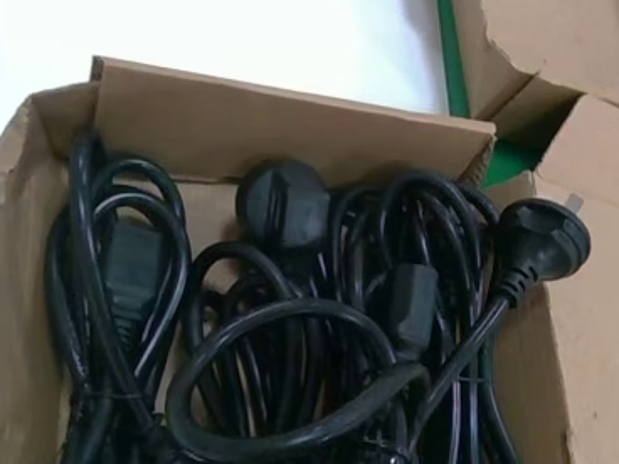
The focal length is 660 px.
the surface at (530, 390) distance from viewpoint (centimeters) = 27.8
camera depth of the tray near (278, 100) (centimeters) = 25.3
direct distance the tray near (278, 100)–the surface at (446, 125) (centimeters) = 7.7
